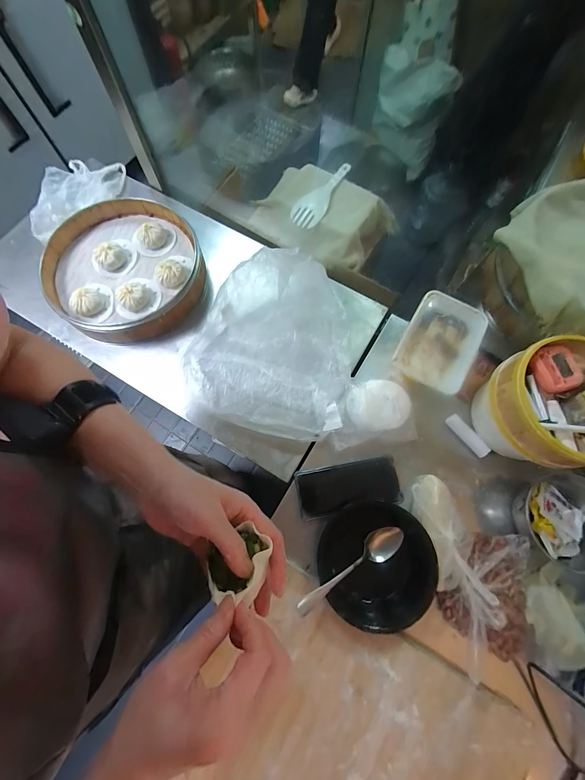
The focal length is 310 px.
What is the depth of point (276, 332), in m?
0.433
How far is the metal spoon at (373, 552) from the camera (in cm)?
45.1
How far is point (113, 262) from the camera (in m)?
0.571
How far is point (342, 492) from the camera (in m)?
0.496
